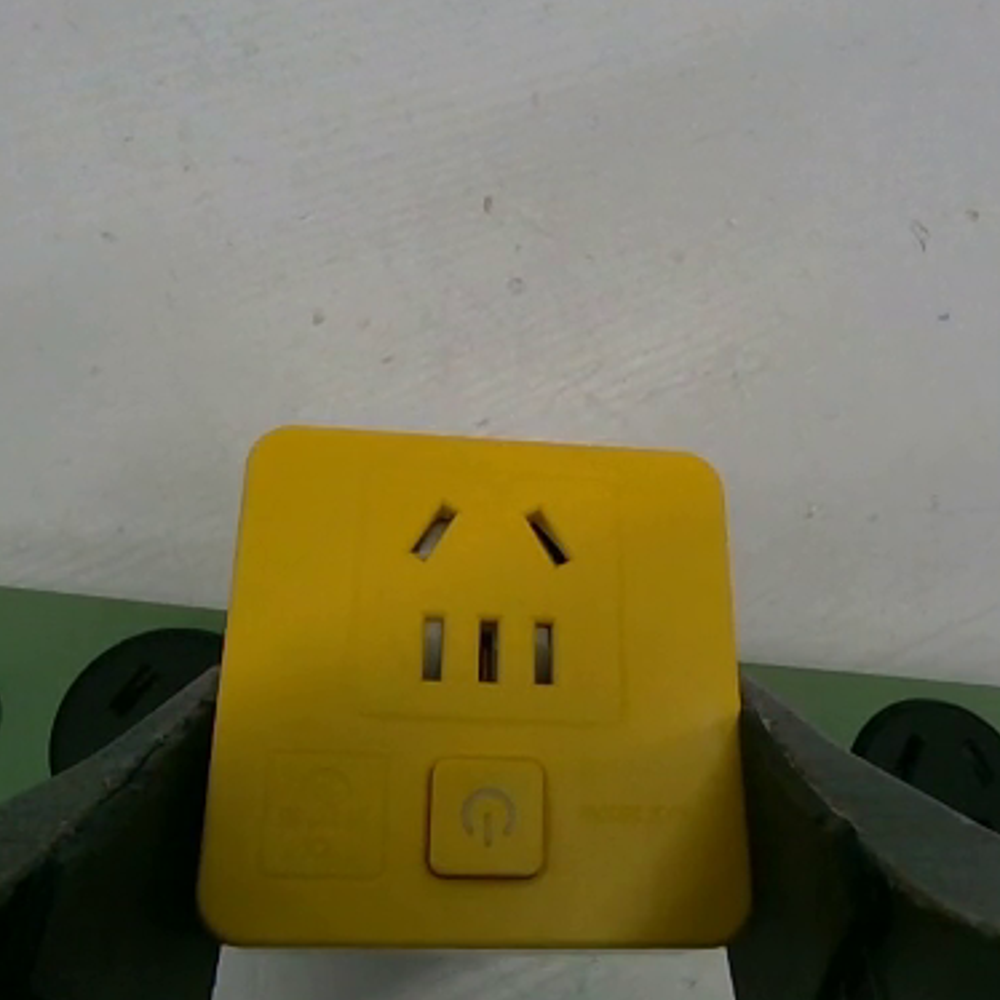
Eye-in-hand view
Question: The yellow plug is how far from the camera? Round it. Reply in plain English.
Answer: 11 centimetres from the camera.

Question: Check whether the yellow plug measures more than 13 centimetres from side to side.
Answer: No.

